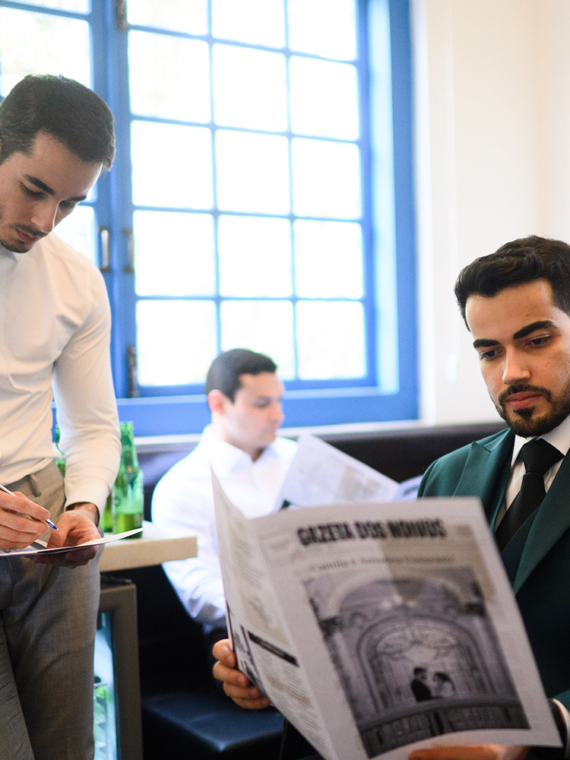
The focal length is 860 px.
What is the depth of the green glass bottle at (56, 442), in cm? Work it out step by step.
Edges: (55, 424), (62, 475)
Physical size ≈ 14.5 cm
Size in pixels = √((62 − 55)² + (475 − 424)²) = 51 px
Depth = focal length × physical size ÷ size in pixels = 860 × 14.5 ÷ 51 = 244.5 cm
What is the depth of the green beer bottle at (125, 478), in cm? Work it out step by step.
Edges: (127, 422), (127, 530)
Physical size ≈ 28.8 cm
Size in pixels = 530 − 422 = 108 px
Depth = focal length × physical size ÷ size in pixels = 860 × 28.8 ÷ 108 = 229.3 cm
